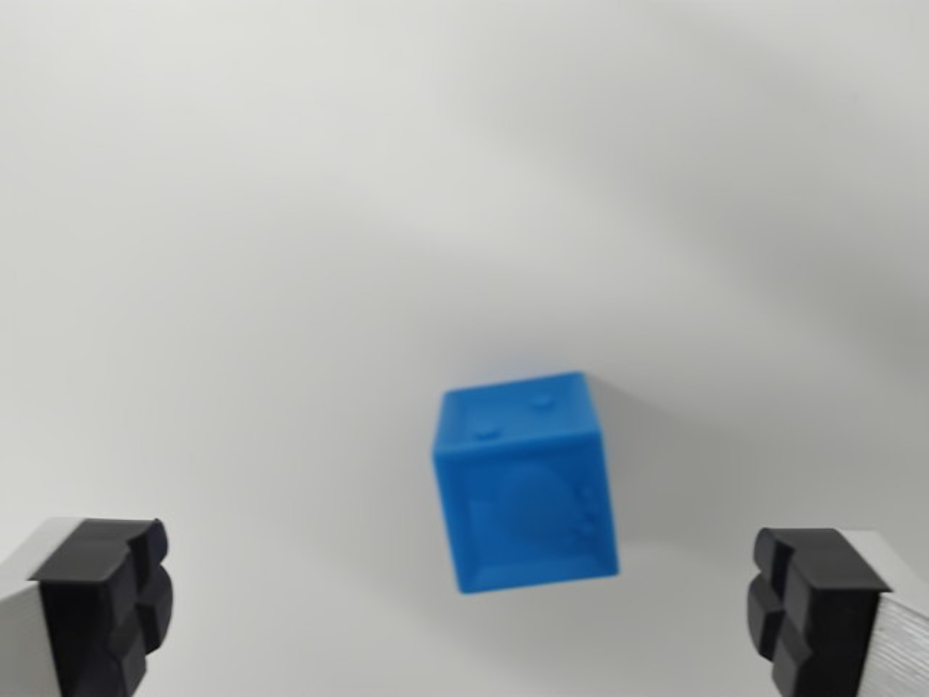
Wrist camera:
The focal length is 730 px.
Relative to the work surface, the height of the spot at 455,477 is 50 millimeters.
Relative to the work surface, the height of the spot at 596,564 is 52 millimeters.
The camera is 259 millimeters above the work surface.
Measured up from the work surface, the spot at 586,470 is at 50 millimeters.
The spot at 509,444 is 49 millimeters above the work surface.
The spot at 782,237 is 0 millimeters above the work surface.
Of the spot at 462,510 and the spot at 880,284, the spot at 462,510 is higher.
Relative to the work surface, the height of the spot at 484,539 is 50 millimeters.
